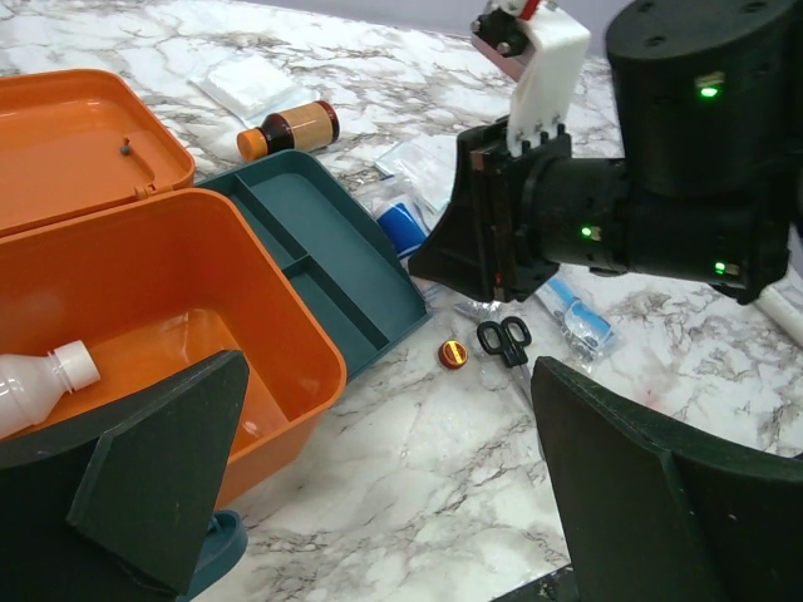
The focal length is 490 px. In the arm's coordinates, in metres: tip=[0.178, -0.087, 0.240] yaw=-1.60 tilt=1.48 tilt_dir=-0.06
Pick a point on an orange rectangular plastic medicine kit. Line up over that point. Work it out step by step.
Orange rectangular plastic medicine kit: at (123, 260)
Going straight down, the gripper lands at: (287, 519)
Offset right in the image ≈ -0.127 m
Offset up in the image ≈ 0.121 m
Image right, in the arm's axes = (cos(yaw), sin(yaw)) = (cos(-1.60), sin(-1.60)) = (-0.029, -1.000)
Image up, in the arm's axes = (-sin(yaw), cos(yaw)) = (1.000, -0.029)
Move = offset right × image right + offset up × image up = -0.127 × (-0.029, -1.000) + 0.121 × (1.000, -0.029) = (0.125, 0.123) m
Goal = tip + move = (0.178, -0.087) + (0.125, 0.123) = (0.303, 0.036) m
Distance to move = √(0.125² + 0.123²) = 0.175 m
Lined up already (within 0.02 m)? 0.175 ≥ 0.02, so no
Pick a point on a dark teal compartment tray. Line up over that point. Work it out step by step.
Dark teal compartment tray: at (328, 245)
Going straight down, the gripper lands at: (287, 519)
Offset right in the image ≈ 0.004 m
Offset up in the image ≈ 0.239 m
Image right, in the arm's axes = (cos(yaw), sin(yaw)) = (cos(-1.60), sin(-1.60)) = (-0.029, -1.000)
Image up, in the arm's axes = (-sin(yaw), cos(yaw)) = (1.000, -0.029)
Move = offset right × image right + offset up × image up = 0.004 × (-0.029, -1.000) + 0.239 × (1.000, -0.029) = (0.239, -0.011) m
Goal = tip + move = (0.178, -0.087) + (0.239, -0.011) = (0.417, -0.098) m
Distance to move = √(0.239² + (-0.011)²) = 0.239 m
Lined up already (within 0.02 m)? 0.239 ≥ 0.02, so no
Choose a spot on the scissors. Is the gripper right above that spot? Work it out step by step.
Scissors: at (506, 339)
Going straight down, the gripper lands at: (287, 519)
Offset right in the image ≈ 0.178 m
Offset up in the image ≈ 0.167 m
Image right, in the arm's axes = (cos(yaw), sin(yaw)) = (cos(-1.60), sin(-1.60)) = (-0.029, -1.000)
Image up, in the arm's axes = (-sin(yaw), cos(yaw)) = (1.000, -0.029)
Move = offset right × image right + offset up × image up = 0.178 × (-0.029, -1.000) + 0.167 × (1.000, -0.029) = (0.162, -0.183) m
Goal = tip + move = (0.178, -0.087) + (0.162, -0.183) = (0.340, -0.270) m
Distance to move = √(0.162² + (-0.183)²) = 0.244 m
Lined up (within 0.02 m)? 0.244 ≥ 0.02, so no
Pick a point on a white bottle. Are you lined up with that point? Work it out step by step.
White bottle: at (34, 383)
Going straight down, the gripper lands at: (287, 519)
Offset right in the image ≈ -0.161 m
Offset up in the image ≈ 0.055 m
Image right, in the arm's axes = (cos(yaw), sin(yaw)) = (cos(-1.60), sin(-1.60)) = (-0.029, -1.000)
Image up, in the arm's axes = (-sin(yaw), cos(yaw)) = (1.000, -0.029)
Move = offset right × image right + offset up × image up = -0.161 × (-0.029, -1.000) + 0.055 × (1.000, -0.029) = (0.060, 0.159) m
Goal = tip + move = (0.178, -0.087) + (0.060, 0.159) = (0.238, 0.072) m
Distance to move = √(0.060² + 0.159²) = 0.170 m
Lined up (within 0.02 m)? 0.170 ≥ 0.02, so no
